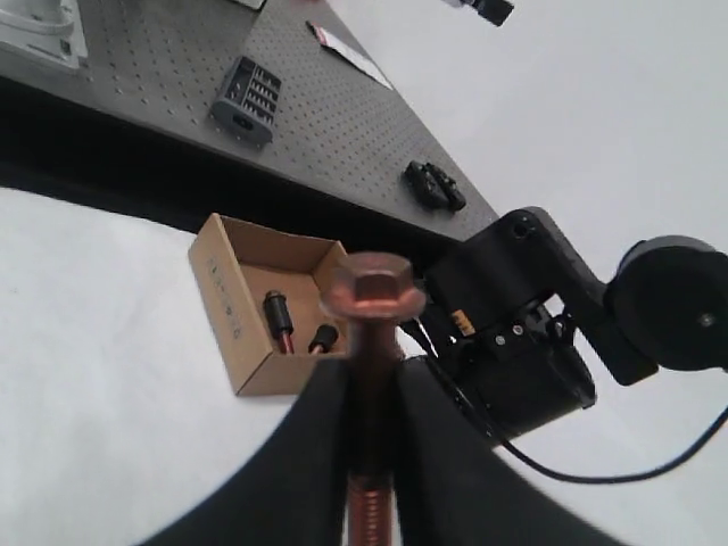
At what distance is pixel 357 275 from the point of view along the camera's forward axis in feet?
0.32

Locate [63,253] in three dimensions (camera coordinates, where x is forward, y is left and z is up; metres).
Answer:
(0.401, 0.214, -0.003)

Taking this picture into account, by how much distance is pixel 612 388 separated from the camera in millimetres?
798

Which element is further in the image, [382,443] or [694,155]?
[694,155]

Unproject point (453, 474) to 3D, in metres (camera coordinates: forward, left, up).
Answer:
(0.075, -0.012, -0.030)

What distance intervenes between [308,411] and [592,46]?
3.225 ft

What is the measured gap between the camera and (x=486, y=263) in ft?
1.04

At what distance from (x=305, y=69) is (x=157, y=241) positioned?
0.53m

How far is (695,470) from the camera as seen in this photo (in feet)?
2.31

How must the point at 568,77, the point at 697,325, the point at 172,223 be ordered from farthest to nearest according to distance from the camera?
the point at 568,77, the point at 172,223, the point at 697,325

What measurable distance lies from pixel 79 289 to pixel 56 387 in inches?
3.21

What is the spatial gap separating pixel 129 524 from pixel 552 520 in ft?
0.97

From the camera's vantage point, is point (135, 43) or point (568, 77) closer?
point (135, 43)

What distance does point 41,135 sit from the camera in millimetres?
463

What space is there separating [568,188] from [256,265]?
588 millimetres

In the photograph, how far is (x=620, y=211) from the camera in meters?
0.84

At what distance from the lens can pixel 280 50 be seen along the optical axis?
910mm

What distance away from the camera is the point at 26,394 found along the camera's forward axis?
313 millimetres

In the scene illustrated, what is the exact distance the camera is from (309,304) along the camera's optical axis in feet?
1.76

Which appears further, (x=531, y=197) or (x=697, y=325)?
(x=531, y=197)

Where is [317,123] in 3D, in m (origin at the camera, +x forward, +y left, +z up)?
(0.768, 0.064, 0.172)

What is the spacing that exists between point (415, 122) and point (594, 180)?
394 millimetres

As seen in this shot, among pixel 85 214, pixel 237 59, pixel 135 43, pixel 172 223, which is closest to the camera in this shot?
pixel 85 214
